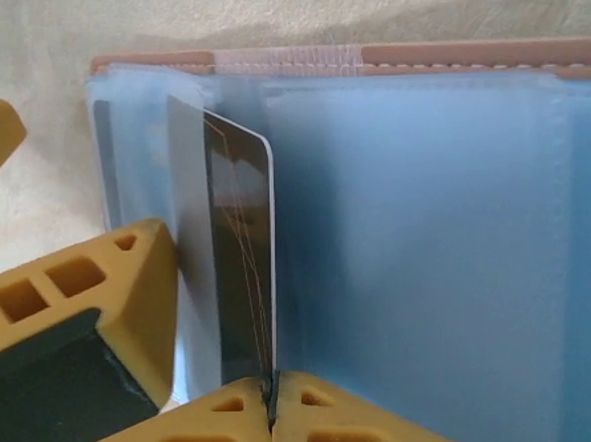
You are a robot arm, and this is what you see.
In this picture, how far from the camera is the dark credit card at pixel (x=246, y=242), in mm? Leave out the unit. 105
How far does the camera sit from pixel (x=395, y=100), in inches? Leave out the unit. 3.4
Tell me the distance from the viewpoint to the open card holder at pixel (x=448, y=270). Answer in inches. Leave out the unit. 3.4
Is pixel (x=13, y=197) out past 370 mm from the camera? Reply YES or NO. NO
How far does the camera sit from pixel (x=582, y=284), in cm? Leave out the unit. 7.3
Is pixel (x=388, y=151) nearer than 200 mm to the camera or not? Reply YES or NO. YES
